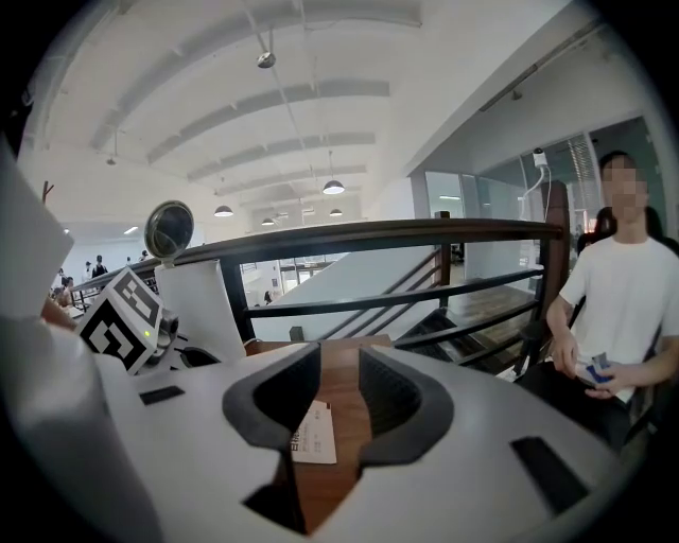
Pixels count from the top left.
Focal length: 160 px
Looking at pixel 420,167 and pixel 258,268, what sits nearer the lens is pixel 420,167.
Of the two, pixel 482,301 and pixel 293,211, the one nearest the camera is pixel 482,301.
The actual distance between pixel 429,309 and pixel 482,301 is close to 0.97 m.
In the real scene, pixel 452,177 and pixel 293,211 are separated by 5.48 m, point to point.
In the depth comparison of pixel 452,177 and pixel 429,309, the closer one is pixel 429,309.
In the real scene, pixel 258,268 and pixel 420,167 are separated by 6.09 m, point to point.
